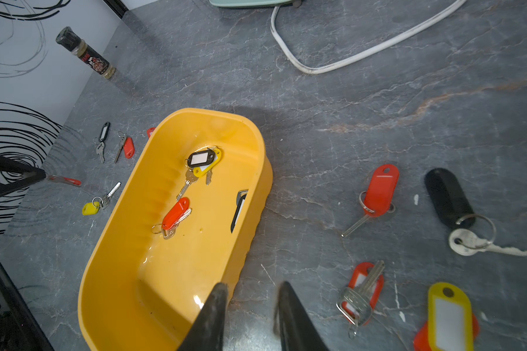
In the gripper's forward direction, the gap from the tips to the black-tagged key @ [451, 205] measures 7.1 cm.
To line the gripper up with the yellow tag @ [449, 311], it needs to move 14.0 cm to the right.
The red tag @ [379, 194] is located 14.2 cm from the end effector's fingertips.
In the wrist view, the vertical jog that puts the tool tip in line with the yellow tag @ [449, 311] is 5.6 cm down.
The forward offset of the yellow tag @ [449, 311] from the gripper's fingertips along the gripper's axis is 2.3 cm.
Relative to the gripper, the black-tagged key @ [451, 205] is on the right.
